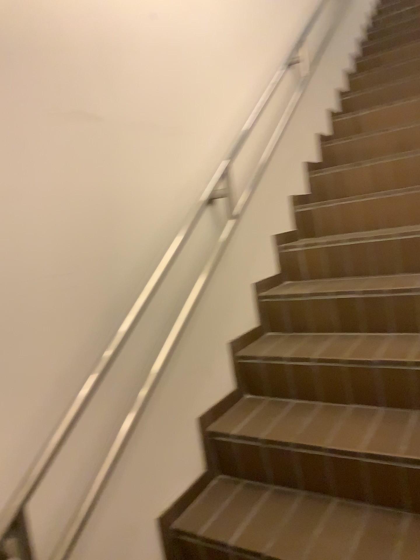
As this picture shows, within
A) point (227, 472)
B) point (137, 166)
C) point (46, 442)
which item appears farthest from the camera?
point (227, 472)

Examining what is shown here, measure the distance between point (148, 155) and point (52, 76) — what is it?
397mm

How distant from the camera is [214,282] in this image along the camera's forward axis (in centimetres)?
179

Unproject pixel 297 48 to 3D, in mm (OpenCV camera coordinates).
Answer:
(527, -1343, 2768)

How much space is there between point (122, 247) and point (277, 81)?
1.58m

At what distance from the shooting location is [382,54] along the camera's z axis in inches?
147

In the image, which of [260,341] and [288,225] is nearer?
[260,341]

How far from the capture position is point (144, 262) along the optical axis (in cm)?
146

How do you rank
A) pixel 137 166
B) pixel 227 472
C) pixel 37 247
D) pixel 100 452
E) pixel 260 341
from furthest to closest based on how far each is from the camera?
pixel 260 341, pixel 227 472, pixel 137 166, pixel 100 452, pixel 37 247

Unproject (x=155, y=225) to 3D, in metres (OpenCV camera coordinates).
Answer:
(-0.17, -0.16, 1.51)

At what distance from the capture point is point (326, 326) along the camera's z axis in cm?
193

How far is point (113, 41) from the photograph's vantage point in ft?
4.55

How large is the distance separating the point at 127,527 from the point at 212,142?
4.50ft

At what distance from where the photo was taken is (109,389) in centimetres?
129

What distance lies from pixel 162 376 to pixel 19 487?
0.57 metres

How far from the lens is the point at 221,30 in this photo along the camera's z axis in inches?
77.9

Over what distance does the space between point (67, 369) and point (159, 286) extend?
1.49ft

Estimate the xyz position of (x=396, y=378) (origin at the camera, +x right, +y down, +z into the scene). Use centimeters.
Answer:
(61, 34, 152)

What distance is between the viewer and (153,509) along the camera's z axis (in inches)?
54.8

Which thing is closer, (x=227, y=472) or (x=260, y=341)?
(x=227, y=472)

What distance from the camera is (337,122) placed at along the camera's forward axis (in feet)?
10.2

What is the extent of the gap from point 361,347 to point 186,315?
0.66 meters

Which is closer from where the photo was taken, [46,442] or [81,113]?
[46,442]
